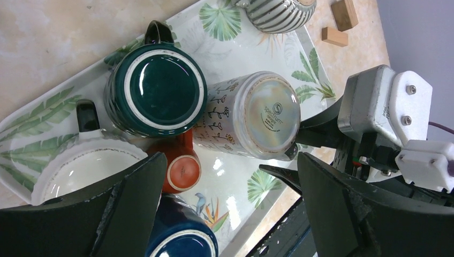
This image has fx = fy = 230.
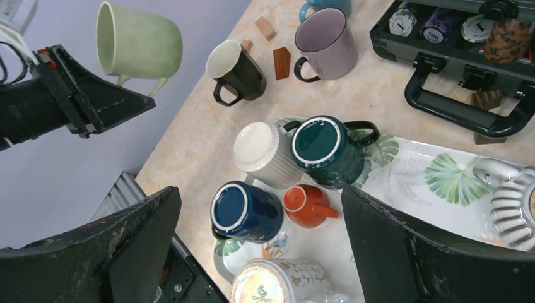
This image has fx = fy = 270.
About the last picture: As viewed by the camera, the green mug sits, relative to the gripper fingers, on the left.
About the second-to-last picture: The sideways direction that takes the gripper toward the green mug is left.
